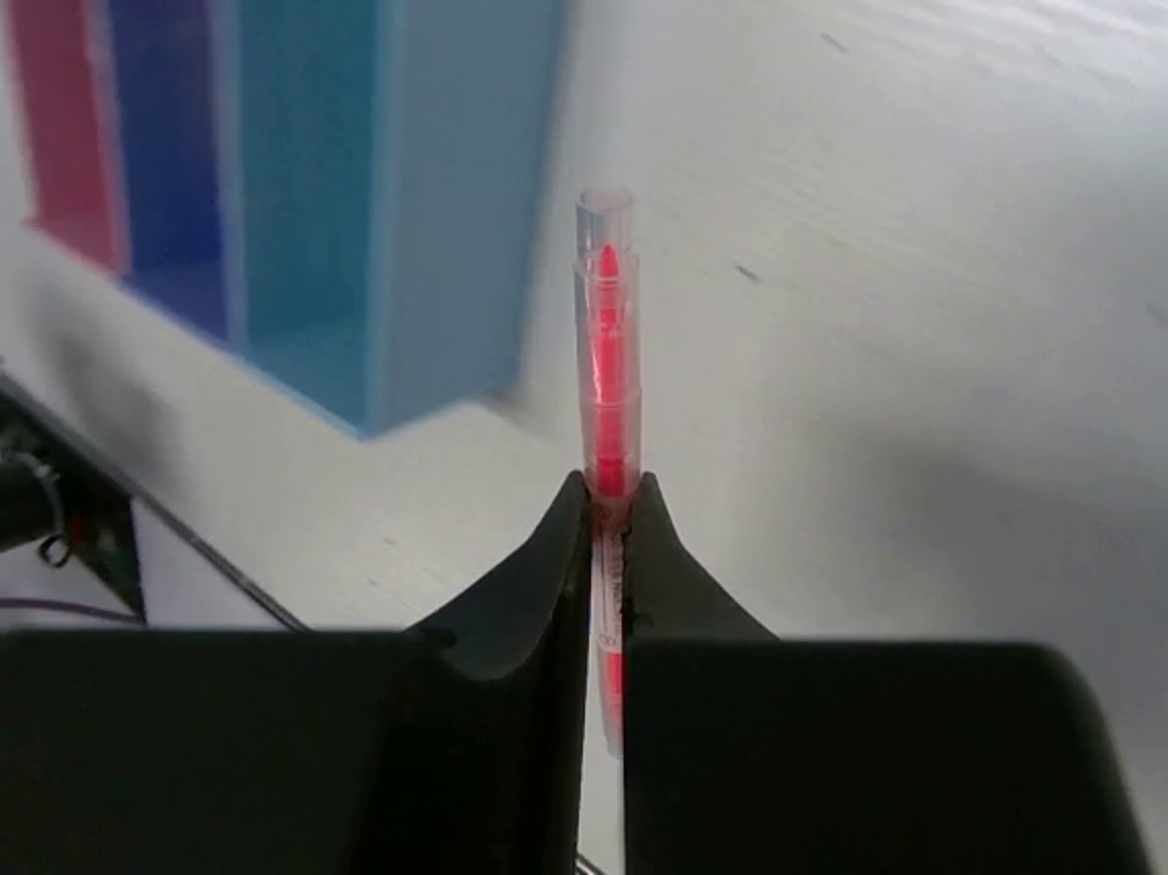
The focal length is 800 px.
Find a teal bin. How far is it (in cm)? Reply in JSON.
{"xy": [391, 31], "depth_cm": 20.1}
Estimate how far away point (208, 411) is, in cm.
45.0
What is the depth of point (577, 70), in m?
0.26
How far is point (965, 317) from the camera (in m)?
0.21
